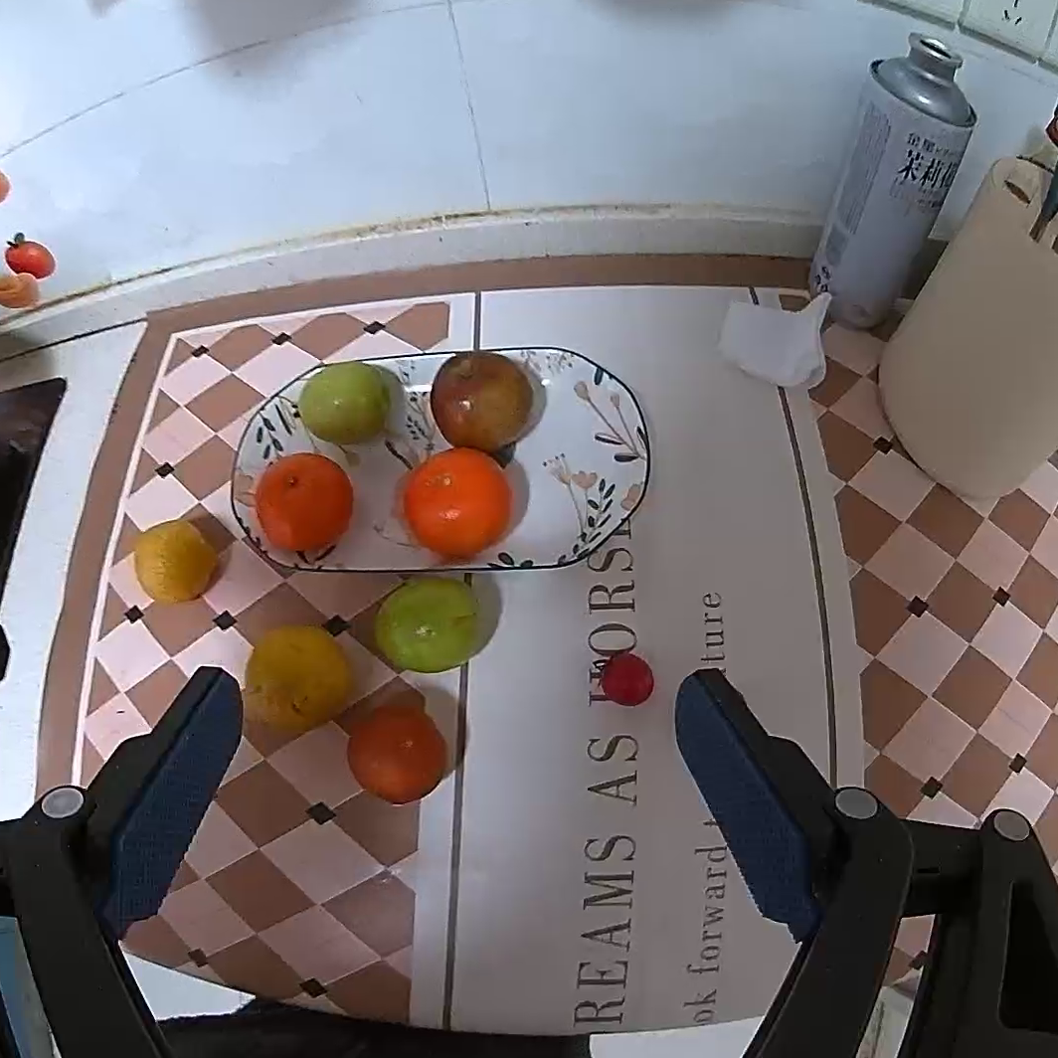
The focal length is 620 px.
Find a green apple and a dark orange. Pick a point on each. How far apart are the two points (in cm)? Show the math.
Green apple: pixel (430, 616), depth: about 32.4 cm
Dark orange: pixel (457, 494), depth: about 34.1 cm
Gap across the image: about 6.7 cm
Depth gap = 34.1 - 32.4 = 1.7 cm
Total distance = sqrt(gap across the image^2 + depth gap^2) = sqrt(6.7^2 + 1.7^2) = 6.9 cm
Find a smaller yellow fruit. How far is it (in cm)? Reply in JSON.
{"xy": [175, 562], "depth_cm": 37.2}
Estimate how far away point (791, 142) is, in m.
0.348
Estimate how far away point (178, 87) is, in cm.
32.5
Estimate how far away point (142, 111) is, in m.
0.340
